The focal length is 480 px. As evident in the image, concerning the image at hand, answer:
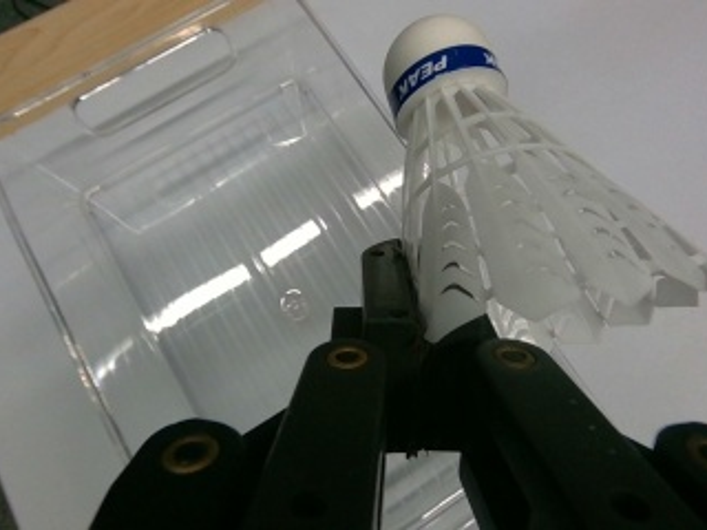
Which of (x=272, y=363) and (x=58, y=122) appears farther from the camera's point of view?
(x=58, y=122)

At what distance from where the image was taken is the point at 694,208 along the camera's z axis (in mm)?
269

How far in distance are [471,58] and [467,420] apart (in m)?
0.088

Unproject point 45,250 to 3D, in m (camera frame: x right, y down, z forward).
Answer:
(-0.175, -0.008, 0.272)

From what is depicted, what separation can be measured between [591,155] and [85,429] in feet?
1.042

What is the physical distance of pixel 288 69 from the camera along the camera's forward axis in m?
0.297

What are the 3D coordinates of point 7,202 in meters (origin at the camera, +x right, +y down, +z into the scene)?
(-0.200, -0.037, 0.278)

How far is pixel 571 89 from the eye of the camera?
11.34 inches

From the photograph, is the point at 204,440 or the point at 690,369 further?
the point at 690,369

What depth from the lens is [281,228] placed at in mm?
273

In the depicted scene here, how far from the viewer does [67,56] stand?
332 mm

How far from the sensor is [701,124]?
0.922 feet

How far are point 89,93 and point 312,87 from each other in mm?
138

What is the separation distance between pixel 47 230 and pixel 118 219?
0.133ft

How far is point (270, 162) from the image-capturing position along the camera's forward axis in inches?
11.13

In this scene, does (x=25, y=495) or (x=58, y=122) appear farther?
(x=58, y=122)

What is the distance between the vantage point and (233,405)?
0.826 ft
